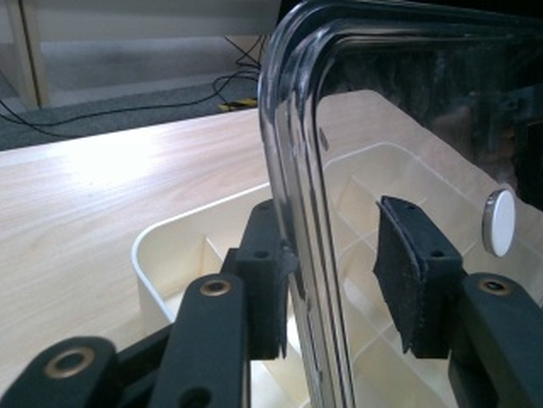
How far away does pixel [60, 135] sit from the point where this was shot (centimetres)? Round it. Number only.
130
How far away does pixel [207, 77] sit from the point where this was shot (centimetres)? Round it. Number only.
187
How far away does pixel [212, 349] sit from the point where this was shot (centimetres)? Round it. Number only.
5
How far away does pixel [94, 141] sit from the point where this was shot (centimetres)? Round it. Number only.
38
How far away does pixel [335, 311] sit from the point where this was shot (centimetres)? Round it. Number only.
9
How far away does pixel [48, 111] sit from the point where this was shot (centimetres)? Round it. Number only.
137
